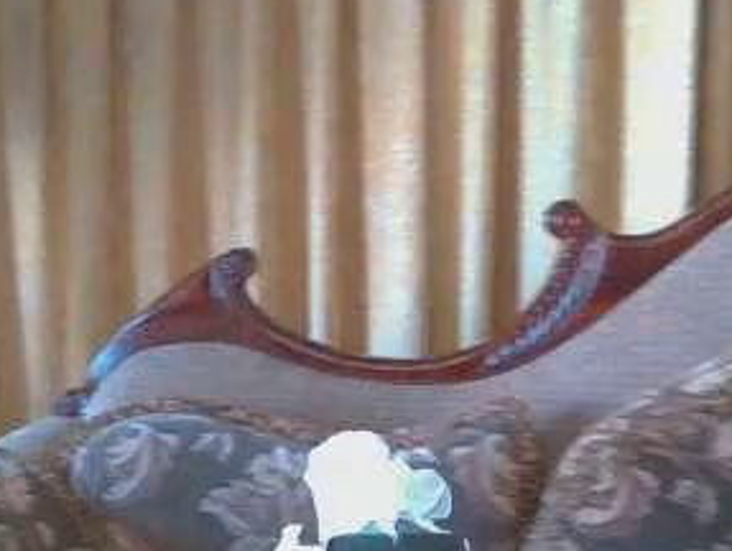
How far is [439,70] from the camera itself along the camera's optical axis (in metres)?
2.161

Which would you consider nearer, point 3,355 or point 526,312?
point 526,312

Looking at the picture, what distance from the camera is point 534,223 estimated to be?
2153mm

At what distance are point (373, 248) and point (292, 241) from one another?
189 millimetres

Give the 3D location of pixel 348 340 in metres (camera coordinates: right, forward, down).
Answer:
(-0.041, 2.271, 0.149)

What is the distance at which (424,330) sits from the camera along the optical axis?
221.8cm

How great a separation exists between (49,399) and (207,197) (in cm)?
66.1

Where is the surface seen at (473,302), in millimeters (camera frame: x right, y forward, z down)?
(234, 2201, 60)

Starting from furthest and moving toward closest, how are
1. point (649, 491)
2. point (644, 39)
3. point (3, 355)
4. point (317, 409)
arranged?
point (3, 355) > point (644, 39) > point (317, 409) > point (649, 491)

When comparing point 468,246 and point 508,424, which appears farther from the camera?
point 468,246

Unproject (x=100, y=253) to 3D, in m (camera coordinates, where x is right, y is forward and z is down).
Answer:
(-0.636, 2.384, -0.051)

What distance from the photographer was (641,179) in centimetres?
207.5

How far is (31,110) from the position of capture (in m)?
2.373

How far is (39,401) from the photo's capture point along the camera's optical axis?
8.040 ft

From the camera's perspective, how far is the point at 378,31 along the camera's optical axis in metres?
2.181

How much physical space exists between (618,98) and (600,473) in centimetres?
100.5

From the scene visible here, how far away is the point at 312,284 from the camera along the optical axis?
2271mm

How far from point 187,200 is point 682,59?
3.661 feet

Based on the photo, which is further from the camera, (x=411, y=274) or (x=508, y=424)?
(x=411, y=274)

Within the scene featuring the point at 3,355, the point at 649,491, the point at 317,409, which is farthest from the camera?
the point at 3,355

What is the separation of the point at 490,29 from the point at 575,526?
45.87 inches

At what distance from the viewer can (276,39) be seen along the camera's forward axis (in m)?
2.231

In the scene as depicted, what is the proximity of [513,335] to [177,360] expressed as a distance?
0.574 metres
